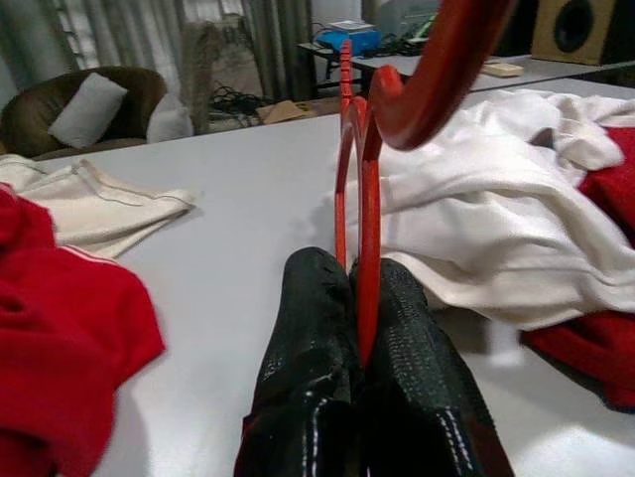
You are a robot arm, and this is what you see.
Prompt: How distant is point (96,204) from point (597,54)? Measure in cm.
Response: 102 cm.

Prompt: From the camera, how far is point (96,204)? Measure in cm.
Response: 46 cm.

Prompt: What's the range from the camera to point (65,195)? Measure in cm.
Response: 48 cm.

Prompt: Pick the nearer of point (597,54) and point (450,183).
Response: Point (450,183).

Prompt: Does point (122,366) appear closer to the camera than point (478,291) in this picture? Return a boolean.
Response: False

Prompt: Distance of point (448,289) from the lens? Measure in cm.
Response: 21 cm.

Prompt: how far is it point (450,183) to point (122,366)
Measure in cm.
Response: 21 cm.

